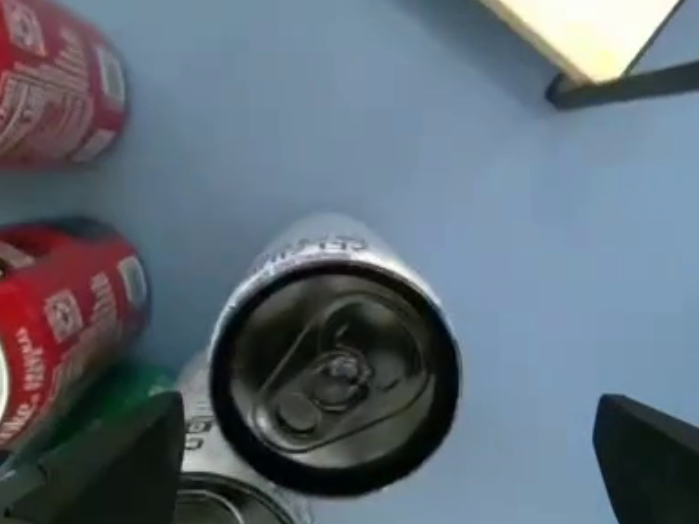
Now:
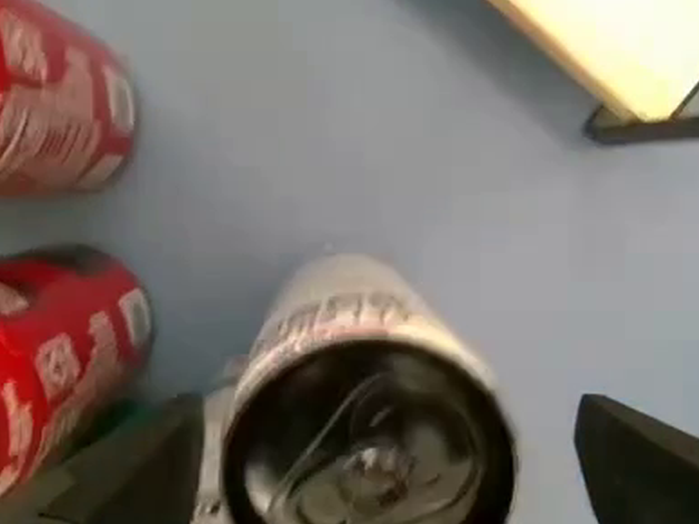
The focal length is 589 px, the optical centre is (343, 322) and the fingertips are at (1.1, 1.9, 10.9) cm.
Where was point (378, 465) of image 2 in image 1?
[343, 373]
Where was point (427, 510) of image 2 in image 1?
[386, 412]
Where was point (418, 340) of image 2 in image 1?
[373, 264]
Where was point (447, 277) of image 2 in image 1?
[422, 241]
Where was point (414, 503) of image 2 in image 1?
[375, 406]
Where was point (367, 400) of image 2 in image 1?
[331, 317]
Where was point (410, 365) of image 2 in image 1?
[366, 286]
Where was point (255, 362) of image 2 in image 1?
[236, 290]
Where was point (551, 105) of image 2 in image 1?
[516, 75]
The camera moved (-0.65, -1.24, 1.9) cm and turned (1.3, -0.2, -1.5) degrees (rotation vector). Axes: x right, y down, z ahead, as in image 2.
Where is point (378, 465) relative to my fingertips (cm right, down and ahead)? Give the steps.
Same point in image 1: (343, 373)
Lens distortion: small
Corrected for the turn = (343, 373) rotated by (-1.3, 0.2, 1.5) degrees = (344, 387)
Shift in y = 387 - 465 = -78 px
Pixels from centre = 387 - 322 = 65 px
Depth = (focal length · move down - pixels from centre · move ahead) / shift = (589 · (-1.24) - 65 · 1.9) / (-78) = (-730.36 - 123.5) / (-78) = -853.86 / (-78) = 10.9 cm
Right of the camera = (x - centre x) · depth / focal length = (378 - 343) · 10.9 / 589 = 0.6 cm
Down from the camera = (y - centre y) · depth / focal length = (465 - 322) · 10.9 / 589 = 2.6 cm
From the fingertips = (right, down, depth) - fingertips = (0.6, 2.6, 10.9) - (1.1, 1.9, 10.9) = (-0.5, 0.7, 0.0) cm
If I closed now, would that point be between the fingertips? yes
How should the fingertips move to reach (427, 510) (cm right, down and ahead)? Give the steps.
Same point in image 1: (386, 412)
Lens distortion: small
Corrected for the turn = (386, 412) rotated by (-1.3, 0.2, 1.5) degrees = (386, 427)
Shift in y = 427 - 510 = -83 px
Pixels from centre = 427 - 322 = 105 px
Depth = (focal length · move down - pixels from centre · move ahead) / shift = (589 · (-1.24) - 105 · 1.9) / (-83) = (-730.36 - 199.5) / (-83) = -929.86 / (-83) = 11.2 cm
Right of the camera = (x - centre x) · depth / focal length = (427 - 343) · 11.2 / 589 = 1.6 cm
Down from the camera = (y - centre y) · depth / focal length = (510 - 322) · 11.2 / 589 = 3.6 cm
From the fingertips = (right, down, depth) - fingertips = (1.6, 3.6, 11.2) - (1.1, 1.9, 10.9) = (0.5, 1.7, 0.3) cm
If I closed now, would that point be between the fingertips? maybe
